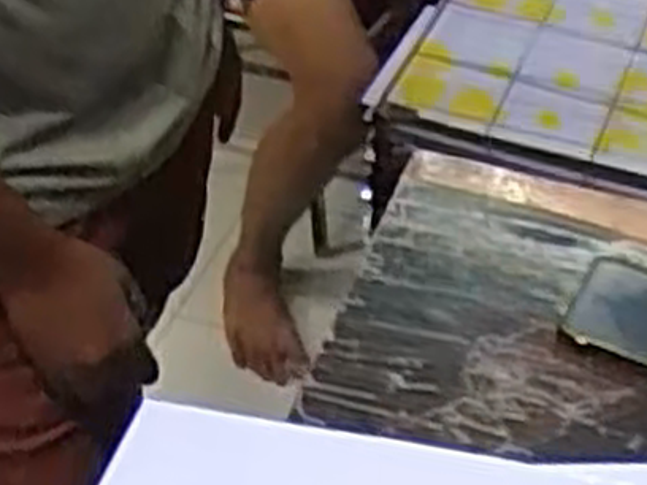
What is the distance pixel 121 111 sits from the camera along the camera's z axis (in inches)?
35.75

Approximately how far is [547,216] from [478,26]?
0.59 m

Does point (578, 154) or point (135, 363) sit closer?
point (135, 363)

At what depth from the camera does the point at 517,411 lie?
76.8cm

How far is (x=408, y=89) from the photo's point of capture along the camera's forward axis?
1368 millimetres

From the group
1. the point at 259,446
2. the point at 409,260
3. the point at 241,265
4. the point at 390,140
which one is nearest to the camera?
the point at 259,446

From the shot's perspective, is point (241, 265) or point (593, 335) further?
point (241, 265)

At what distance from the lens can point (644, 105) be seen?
1.34m

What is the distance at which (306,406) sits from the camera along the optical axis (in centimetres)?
79.5

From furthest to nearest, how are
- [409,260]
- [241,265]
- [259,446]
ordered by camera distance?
[241,265] → [409,260] → [259,446]

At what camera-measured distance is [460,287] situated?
855 millimetres

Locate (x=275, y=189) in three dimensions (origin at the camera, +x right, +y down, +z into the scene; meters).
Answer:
(-0.070, -0.078, 1.871)

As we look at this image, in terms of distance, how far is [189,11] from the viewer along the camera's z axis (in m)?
1.01

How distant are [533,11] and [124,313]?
29.28 inches

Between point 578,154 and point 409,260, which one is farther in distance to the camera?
point 578,154

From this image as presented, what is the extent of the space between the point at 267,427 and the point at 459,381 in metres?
0.12

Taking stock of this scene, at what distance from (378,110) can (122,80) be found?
1.346ft

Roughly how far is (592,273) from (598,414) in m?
0.12

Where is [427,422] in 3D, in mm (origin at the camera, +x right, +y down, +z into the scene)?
(62, 107, 763)

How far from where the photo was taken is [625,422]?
76.2cm

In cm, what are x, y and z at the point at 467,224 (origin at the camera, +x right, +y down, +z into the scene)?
(10.4, -1.3, 91.3)

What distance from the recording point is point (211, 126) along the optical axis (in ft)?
4.13

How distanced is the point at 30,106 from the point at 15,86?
0.02 meters
